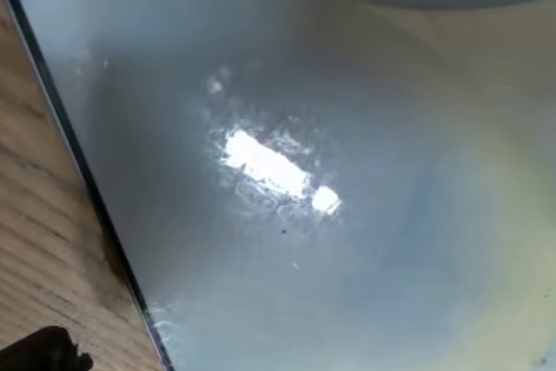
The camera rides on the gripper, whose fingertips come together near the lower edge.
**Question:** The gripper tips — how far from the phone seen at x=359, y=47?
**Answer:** 58 mm.

